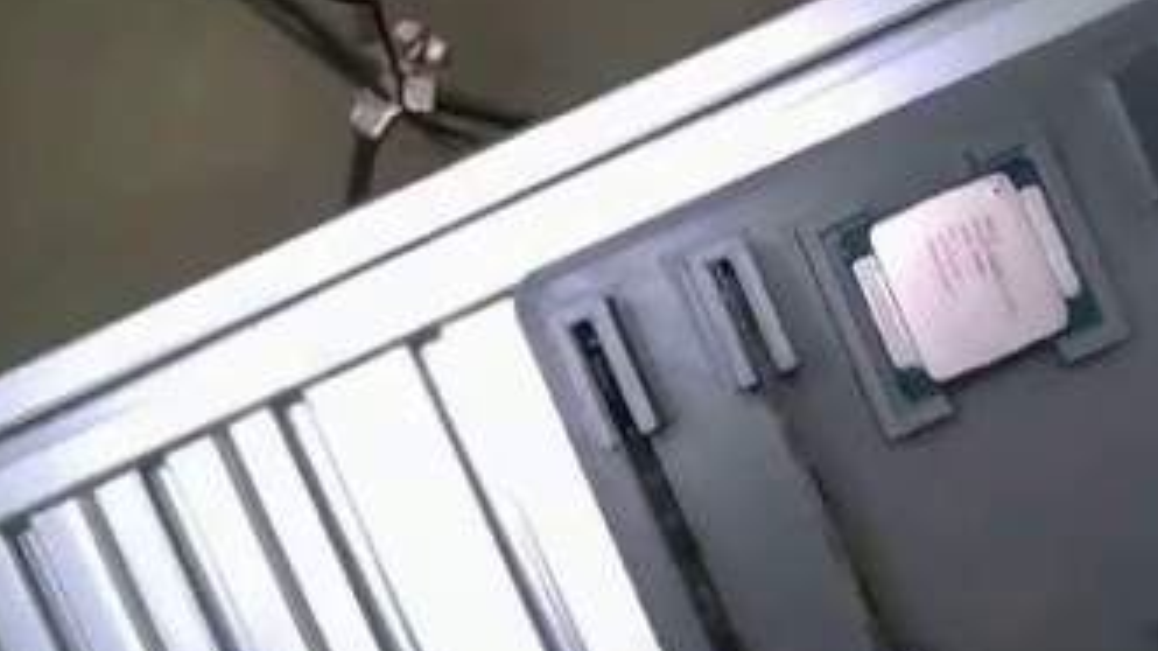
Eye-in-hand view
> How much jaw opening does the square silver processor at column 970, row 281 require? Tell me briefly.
5.0 centimetres wide.
